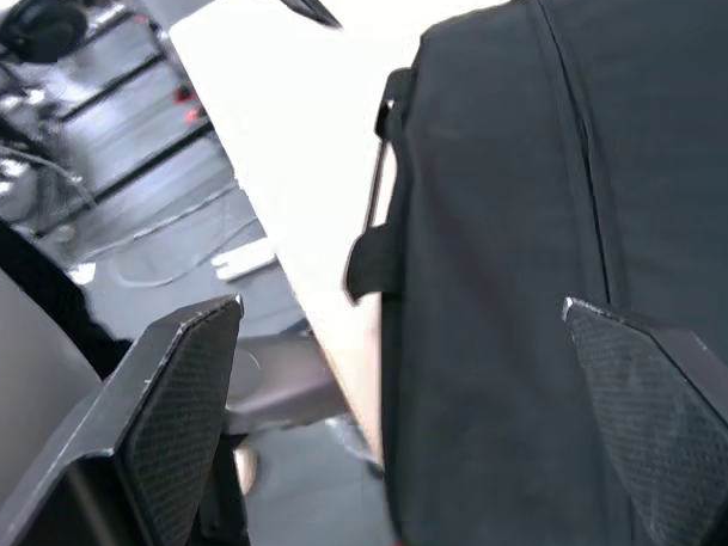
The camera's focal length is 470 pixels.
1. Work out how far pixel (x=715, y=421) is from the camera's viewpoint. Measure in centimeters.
Around 6.1cm.
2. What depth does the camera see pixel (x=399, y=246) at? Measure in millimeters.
Around 245mm.
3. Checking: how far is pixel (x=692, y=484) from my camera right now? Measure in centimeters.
6.6cm from the camera.
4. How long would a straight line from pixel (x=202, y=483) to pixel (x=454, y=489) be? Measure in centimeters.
~12.5cm
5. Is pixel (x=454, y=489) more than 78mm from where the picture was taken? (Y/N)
Y
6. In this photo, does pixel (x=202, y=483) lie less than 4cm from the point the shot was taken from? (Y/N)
N
